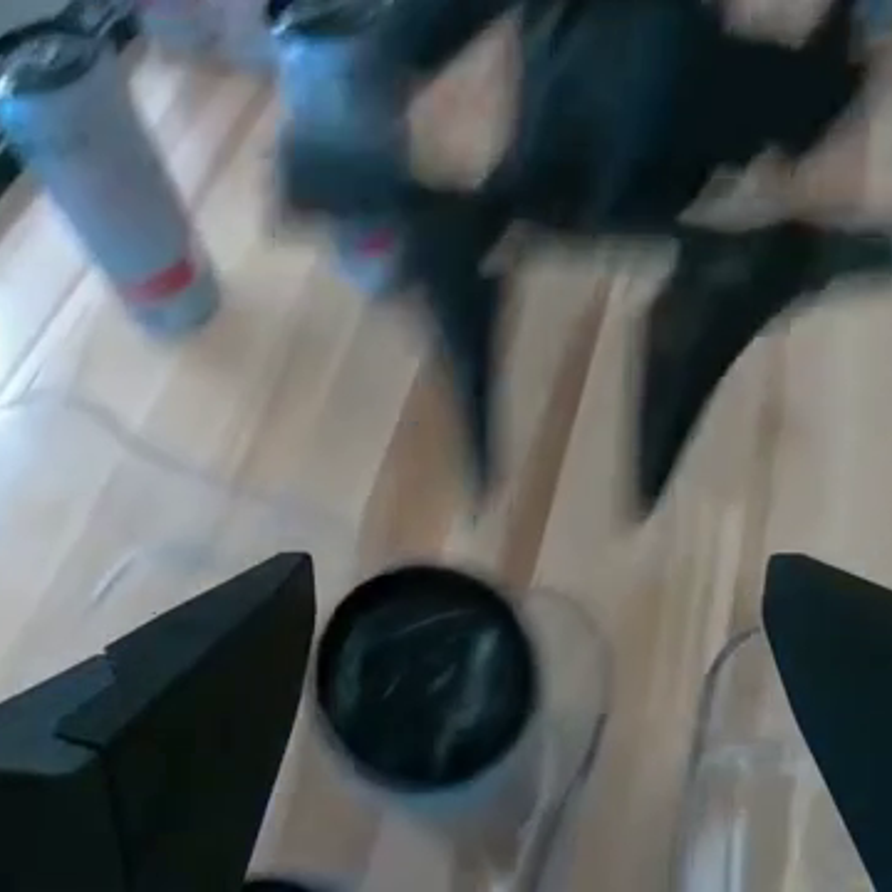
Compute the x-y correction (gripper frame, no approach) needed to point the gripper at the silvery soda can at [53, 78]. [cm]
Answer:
19.1 centimetres left / 9.0 centimetres up
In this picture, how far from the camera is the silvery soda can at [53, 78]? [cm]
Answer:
33.5 centimetres
